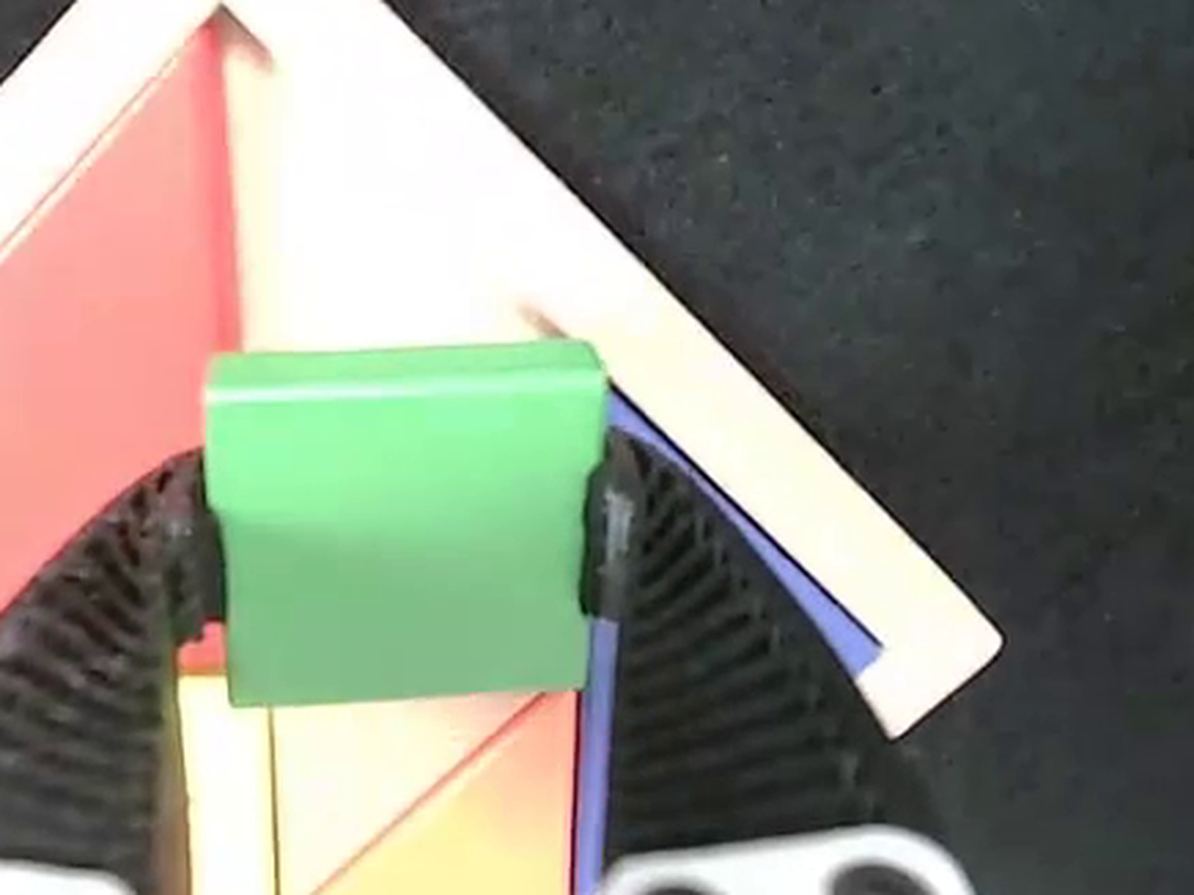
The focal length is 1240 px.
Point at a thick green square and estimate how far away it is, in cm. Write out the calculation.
Pixel: (393, 490)
Edge pixels: (224, 531), (583, 515)
Apparent size = √((583 − 224)² + (531 − 515)²) = 359 px
Physical size ≈ 3.6 cm
Distance from the camera = focal length × physical size ÷ apparent size = 1240 × 3.6 ÷ 359 = 12.4 cm
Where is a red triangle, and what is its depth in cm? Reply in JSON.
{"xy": [50, 382], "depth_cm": 13.7}
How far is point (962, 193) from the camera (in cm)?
14.1
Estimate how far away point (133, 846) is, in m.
0.082
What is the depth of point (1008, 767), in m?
0.164
